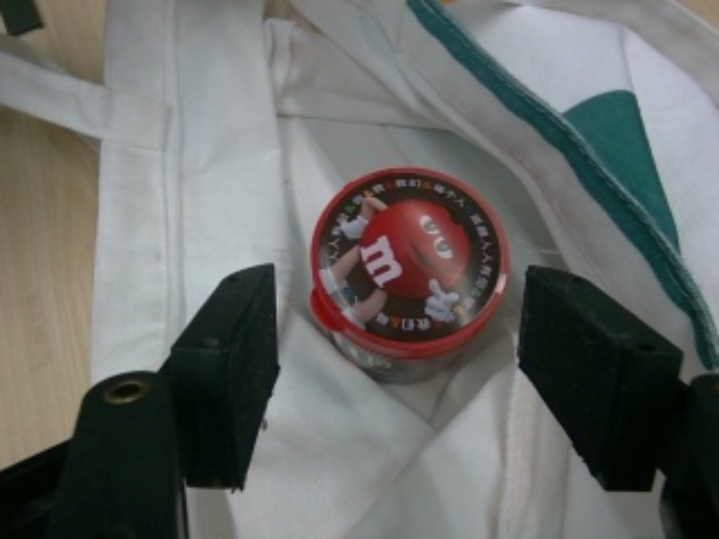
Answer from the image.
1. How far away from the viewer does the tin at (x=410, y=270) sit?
6.1 in.
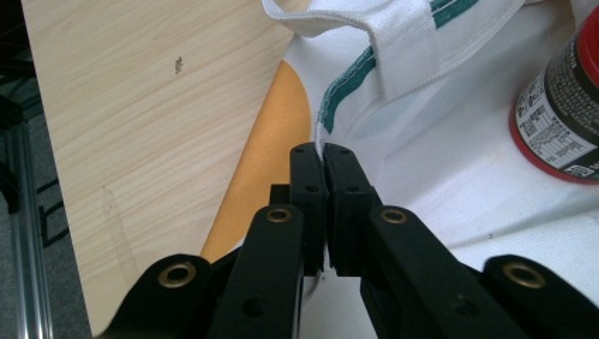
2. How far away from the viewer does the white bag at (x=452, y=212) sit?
6.3 in.
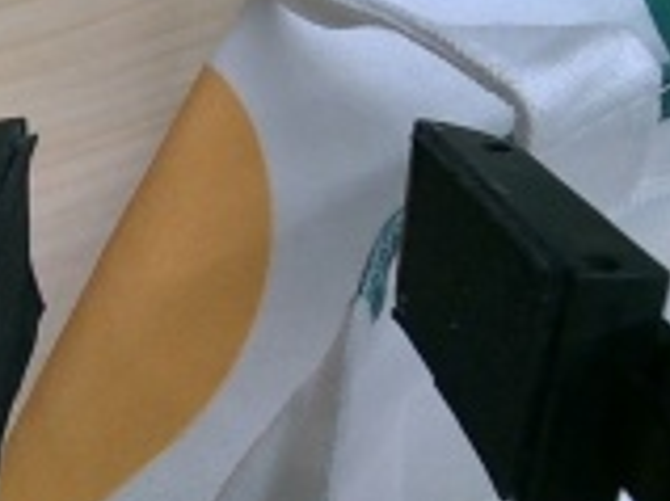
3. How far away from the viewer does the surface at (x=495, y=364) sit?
3.6 in.
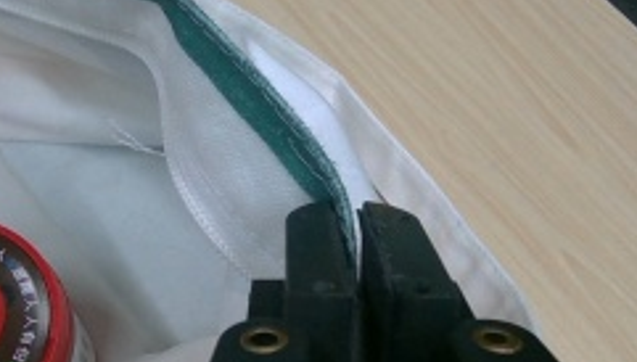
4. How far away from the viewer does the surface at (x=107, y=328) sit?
8.6 in.
